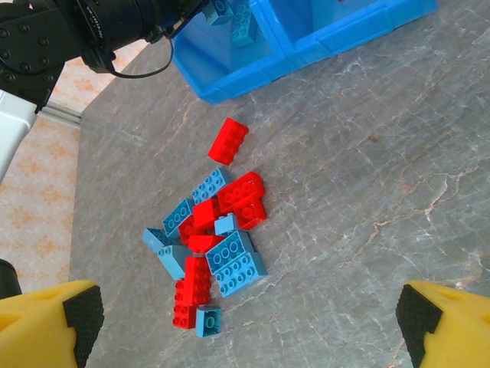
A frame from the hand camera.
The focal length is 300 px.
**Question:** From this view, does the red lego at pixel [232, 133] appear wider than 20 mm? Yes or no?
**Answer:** Yes

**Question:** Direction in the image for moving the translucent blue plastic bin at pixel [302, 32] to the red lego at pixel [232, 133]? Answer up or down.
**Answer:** Down

